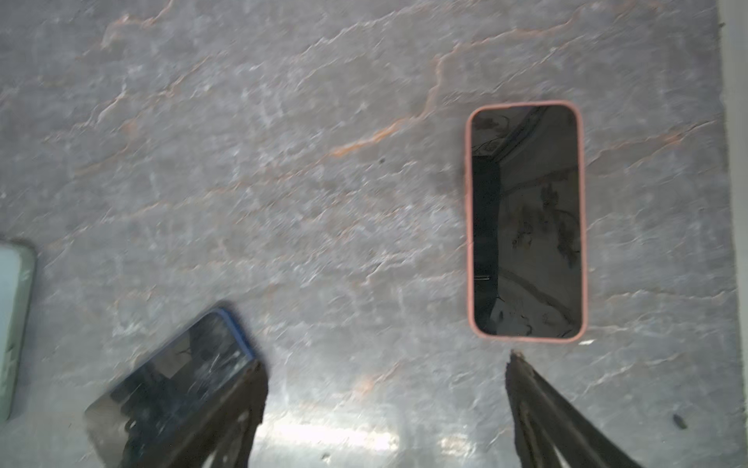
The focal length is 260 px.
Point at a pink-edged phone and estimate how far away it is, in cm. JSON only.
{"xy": [526, 221], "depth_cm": 18.1}
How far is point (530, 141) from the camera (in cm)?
18.2
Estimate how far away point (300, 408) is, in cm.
20.2
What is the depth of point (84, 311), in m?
0.229
